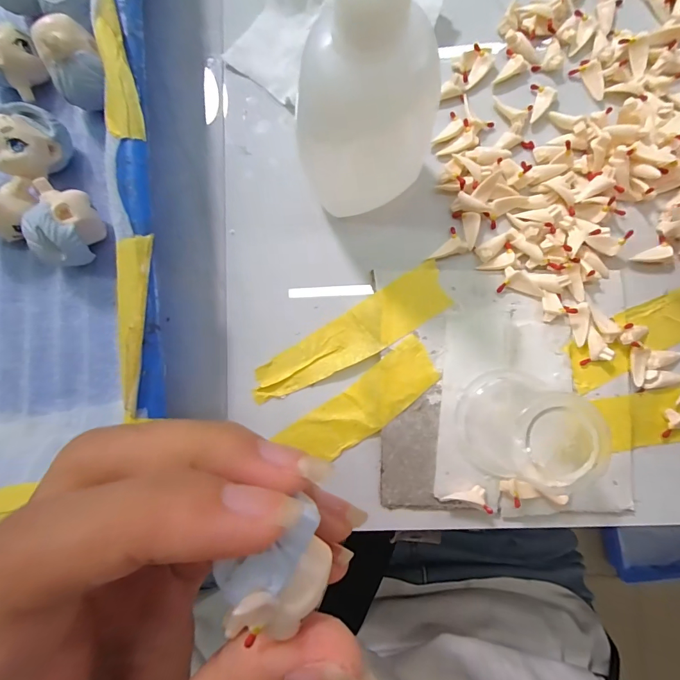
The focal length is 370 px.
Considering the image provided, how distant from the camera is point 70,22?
12.9 cm

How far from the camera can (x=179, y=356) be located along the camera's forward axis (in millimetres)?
129

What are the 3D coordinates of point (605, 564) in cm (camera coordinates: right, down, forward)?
(59.1, 49.9, 81.4)

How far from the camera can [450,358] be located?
0.137m

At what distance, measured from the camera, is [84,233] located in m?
0.134

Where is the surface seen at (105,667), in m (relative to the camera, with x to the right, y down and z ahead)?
(-0.057, 0.080, 0.089)

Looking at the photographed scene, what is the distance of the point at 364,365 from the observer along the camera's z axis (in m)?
0.140

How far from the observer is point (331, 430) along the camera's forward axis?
14.2 cm

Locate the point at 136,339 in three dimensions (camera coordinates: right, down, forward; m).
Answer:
(-0.062, 0.000, 0.112)

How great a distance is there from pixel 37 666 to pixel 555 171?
198 mm

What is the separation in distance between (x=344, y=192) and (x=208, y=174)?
0.063 metres

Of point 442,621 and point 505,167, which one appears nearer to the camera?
point 505,167

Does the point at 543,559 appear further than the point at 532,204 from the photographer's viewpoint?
Yes

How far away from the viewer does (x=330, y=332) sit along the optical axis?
144mm

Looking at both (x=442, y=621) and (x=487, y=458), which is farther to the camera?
(x=442, y=621)

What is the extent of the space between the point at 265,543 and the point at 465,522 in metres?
0.102

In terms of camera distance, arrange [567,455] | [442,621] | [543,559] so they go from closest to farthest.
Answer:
[567,455]
[442,621]
[543,559]

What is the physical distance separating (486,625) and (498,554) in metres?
0.050

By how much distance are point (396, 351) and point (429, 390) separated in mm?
19

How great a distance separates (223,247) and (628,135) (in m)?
0.160

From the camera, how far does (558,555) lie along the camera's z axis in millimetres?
308

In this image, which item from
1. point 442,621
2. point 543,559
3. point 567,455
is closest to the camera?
point 567,455

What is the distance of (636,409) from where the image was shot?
0.449 ft
